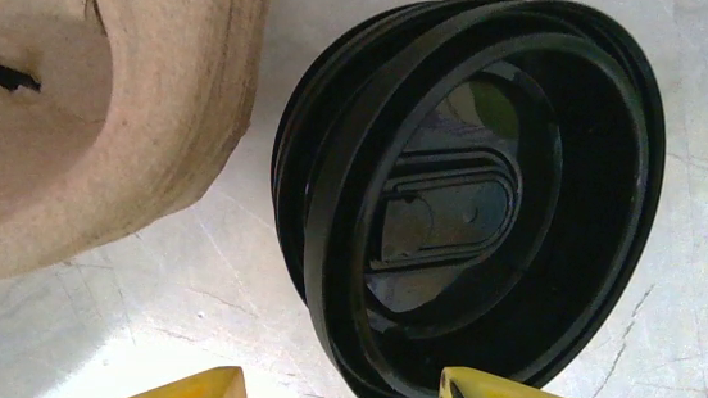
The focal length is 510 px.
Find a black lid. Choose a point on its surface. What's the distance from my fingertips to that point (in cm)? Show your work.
Where the fingertips would meet: pixel (343, 393), depth ~ 9.3 cm
Black lid: pixel (467, 157), depth ~ 11.2 cm
Ahead = object depth - fingertip depth = 11.2 - 9.3 = 1.9 cm
Right of the fingertips ~ 2.8 cm
Down from the fingertips ~ -4.5 cm
Straight-line distance = sqrt(ahead**2 + right**2 + down**2) = sqrt(1.9**2 + 2.8**2 + (-4.5)**2) = 5.6 cm
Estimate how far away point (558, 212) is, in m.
0.134
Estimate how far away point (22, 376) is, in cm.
16.5
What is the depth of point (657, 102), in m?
0.107
